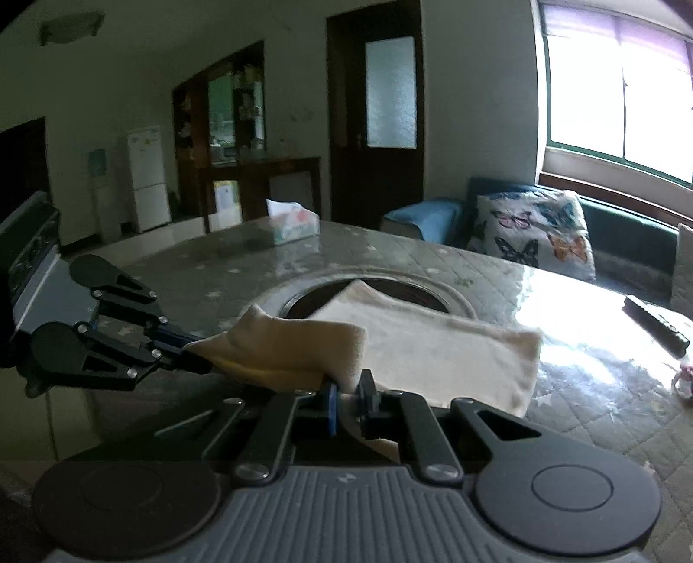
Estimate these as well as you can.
The depth of the point at (197, 98) is three hundred fifty-three centimetres.
A straight line from the point at (515, 366) to the point at (189, 204) would be four hundred ninety-four centimetres long.
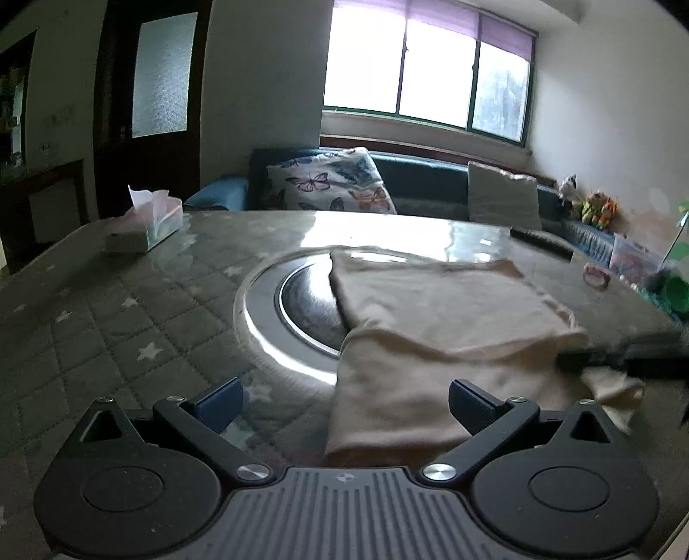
The depth of the point at (272, 312) is thirty-two centimetres.
A straight line from the point at (505, 91) to the point at (197, 445) would be three hundred fifty-one centimetres long.
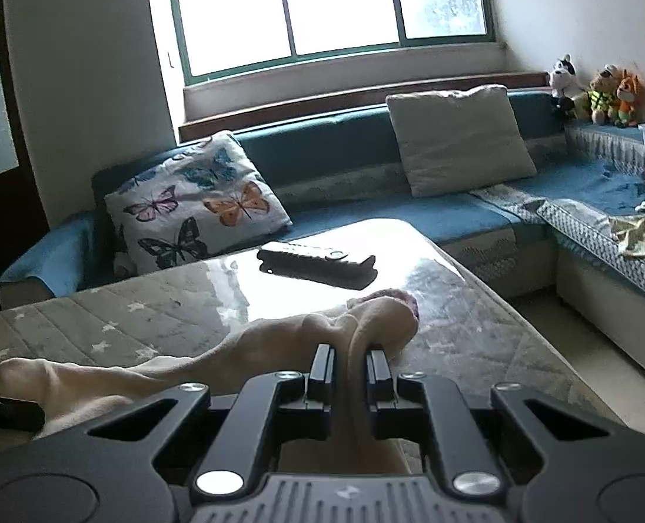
The depth of the point at (392, 237) is fifty-seven centimetres.
A straight line from the point at (151, 198) to the point at (474, 215) would be one hundred twenty-one centimetres long.
